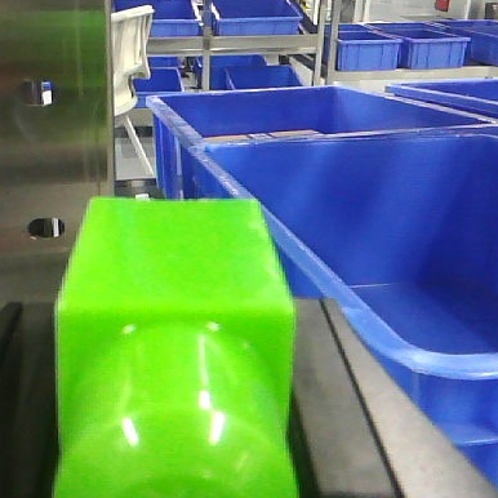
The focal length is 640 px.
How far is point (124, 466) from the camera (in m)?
0.073
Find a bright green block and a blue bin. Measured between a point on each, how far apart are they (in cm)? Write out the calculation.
Bright green block: at (176, 308), depth ≈ 8.4 cm
Blue bin: at (445, 240), depth ≈ 66.4 cm
Gap in the image plane ≈ 30.1 cm
Depth gap = 66.4 - 8.4 = 58.0 cm
Distance = √(gap in the image plane² + depth gap²) = √(30.1² + 58.0²) = 65.3 cm
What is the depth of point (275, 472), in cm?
7.4
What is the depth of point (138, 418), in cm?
7.5
